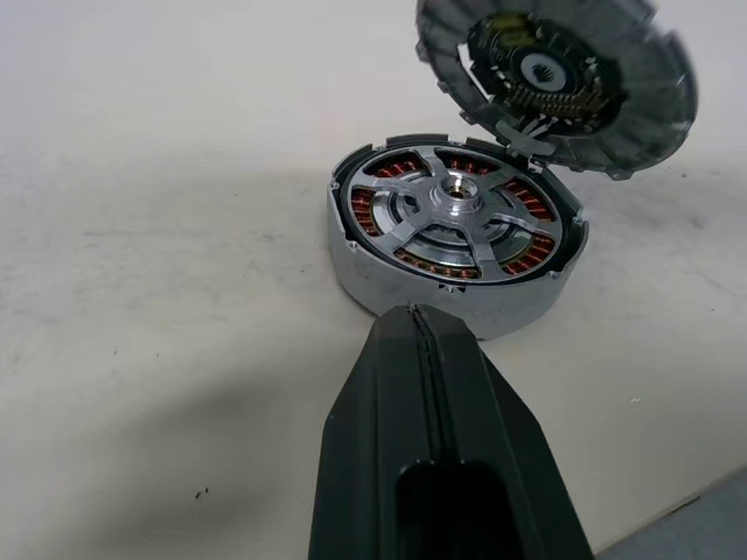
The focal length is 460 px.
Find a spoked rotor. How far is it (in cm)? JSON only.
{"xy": [454, 198], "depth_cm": 16.7}
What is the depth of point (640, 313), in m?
0.170
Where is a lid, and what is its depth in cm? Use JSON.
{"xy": [635, 86], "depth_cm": 12.2}
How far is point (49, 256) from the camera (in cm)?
16.9
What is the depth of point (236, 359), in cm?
14.3
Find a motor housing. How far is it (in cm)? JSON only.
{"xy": [370, 270], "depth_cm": 14.6}
